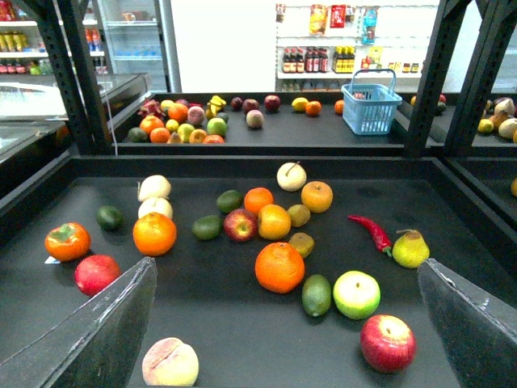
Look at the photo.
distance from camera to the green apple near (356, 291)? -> About 58.1 cm.
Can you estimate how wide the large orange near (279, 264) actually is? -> About 9.7 cm.
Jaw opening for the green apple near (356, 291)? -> About 8.4 cm.
